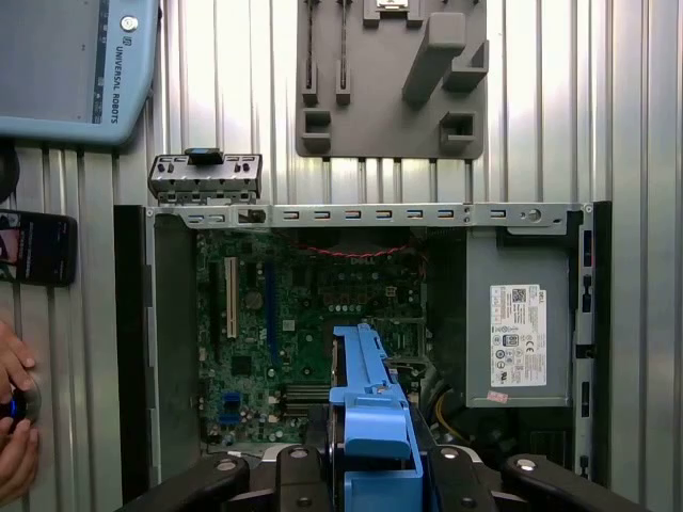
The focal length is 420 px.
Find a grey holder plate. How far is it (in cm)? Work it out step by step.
Pixel: (361, 120)
Edges: (298, 77), (484, 79)
Size in the image = sqrt((484 - 298)^2 + (79 - 77)^2) = 186 px
Physical size ≈ 19.6 cm
Distance from the camera = focal length * physical size / size in the image = 420 * 19.6 / 186 = 44.3 cm
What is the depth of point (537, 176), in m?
0.475
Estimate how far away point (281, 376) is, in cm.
46.2
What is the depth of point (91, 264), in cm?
47.8
